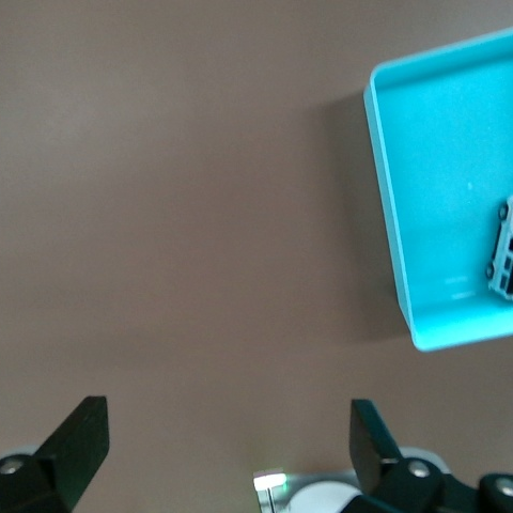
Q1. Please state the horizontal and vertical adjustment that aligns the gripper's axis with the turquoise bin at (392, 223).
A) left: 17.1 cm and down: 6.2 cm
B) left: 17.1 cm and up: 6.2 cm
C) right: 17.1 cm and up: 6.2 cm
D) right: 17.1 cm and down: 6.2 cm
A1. C)

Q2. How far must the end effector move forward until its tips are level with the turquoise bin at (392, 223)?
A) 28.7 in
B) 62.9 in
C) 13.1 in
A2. C)

